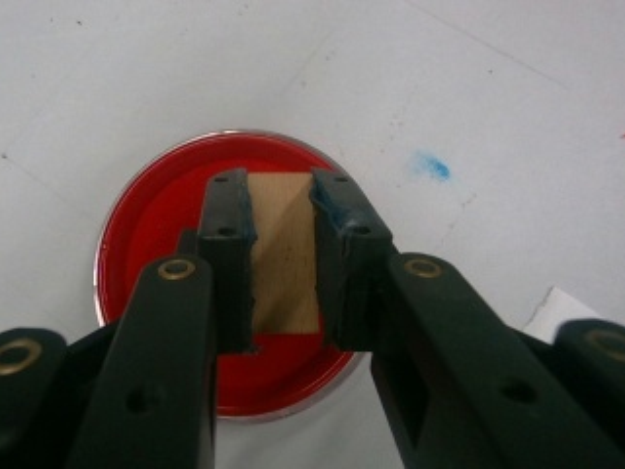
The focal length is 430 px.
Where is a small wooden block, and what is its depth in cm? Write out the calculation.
Pixel: (286, 256)
Edge pixels: (281, 172), (286, 332)
Apparent size = sqrt((286 - 281)^2 + (332 - 172)^2) = 160 px
Physical size: about 3.9 cm
Distance from the camera = focal length * physical size / apparent size = 430 * 3.9 / 160 = 10.5 cm
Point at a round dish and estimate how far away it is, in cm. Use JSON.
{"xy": [145, 219], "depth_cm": 11.9}
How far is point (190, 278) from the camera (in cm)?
7.4
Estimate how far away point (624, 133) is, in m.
0.130
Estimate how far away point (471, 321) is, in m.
0.064
